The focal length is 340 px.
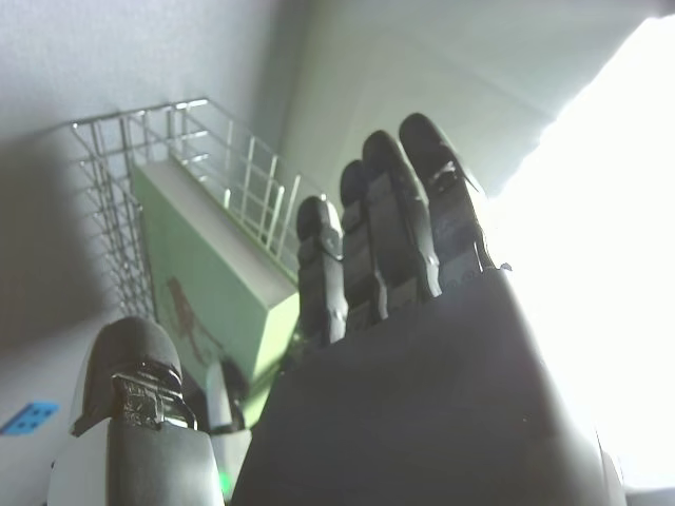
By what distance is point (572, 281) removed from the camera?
43.5 centimetres

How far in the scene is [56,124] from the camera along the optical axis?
0.248m

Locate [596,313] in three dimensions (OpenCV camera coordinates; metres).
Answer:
(0.317, 0.068, 0.452)

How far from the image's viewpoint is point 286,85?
16.23 inches

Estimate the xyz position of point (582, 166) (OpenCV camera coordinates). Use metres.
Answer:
(0.232, -0.099, 0.351)

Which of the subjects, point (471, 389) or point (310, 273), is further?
point (310, 273)

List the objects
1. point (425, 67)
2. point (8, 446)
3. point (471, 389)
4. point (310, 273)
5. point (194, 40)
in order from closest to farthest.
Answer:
point (471, 389)
point (310, 273)
point (194, 40)
point (425, 67)
point (8, 446)

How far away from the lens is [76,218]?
0.314m

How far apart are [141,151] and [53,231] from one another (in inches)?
4.18

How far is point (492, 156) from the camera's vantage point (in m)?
0.382

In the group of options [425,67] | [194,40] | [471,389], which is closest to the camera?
[471,389]

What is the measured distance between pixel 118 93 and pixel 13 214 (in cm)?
12.9

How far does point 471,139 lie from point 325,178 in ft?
0.680

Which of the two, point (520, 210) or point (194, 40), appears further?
point (520, 210)

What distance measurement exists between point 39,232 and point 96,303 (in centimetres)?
14.2

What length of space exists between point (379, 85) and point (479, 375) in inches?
15.72

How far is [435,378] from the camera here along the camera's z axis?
6.7 centimetres

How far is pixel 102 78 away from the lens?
0.252m

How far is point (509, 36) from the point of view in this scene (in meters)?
0.319

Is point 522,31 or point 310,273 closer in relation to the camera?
point 310,273

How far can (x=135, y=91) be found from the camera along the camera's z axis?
0.278 meters

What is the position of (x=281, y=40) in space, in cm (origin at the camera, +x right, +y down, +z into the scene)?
(-8.0, -23.5, 36.0)

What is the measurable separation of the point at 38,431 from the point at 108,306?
273 millimetres
